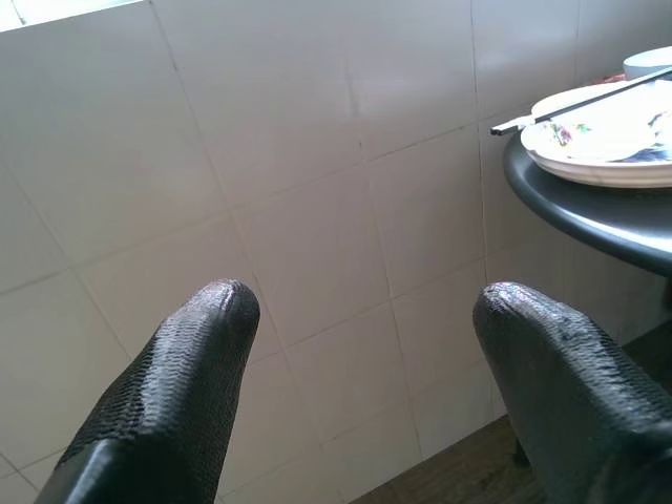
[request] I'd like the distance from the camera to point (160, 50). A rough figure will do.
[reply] ~0.43 meters.
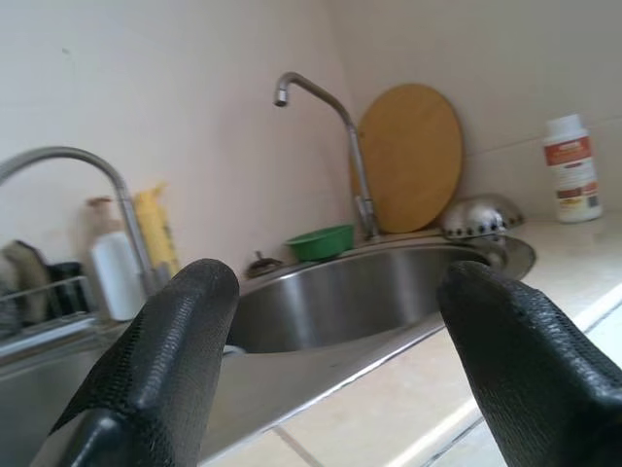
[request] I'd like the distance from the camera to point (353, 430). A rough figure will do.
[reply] ~0.19 meters.
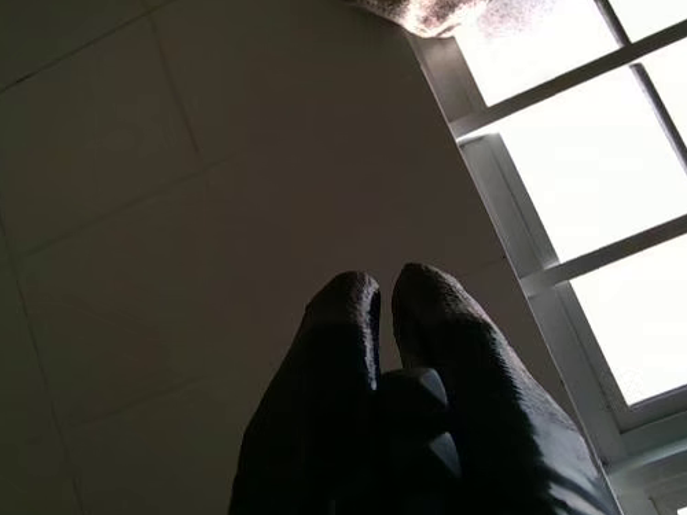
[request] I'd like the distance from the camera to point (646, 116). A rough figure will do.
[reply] ~0.54 meters.
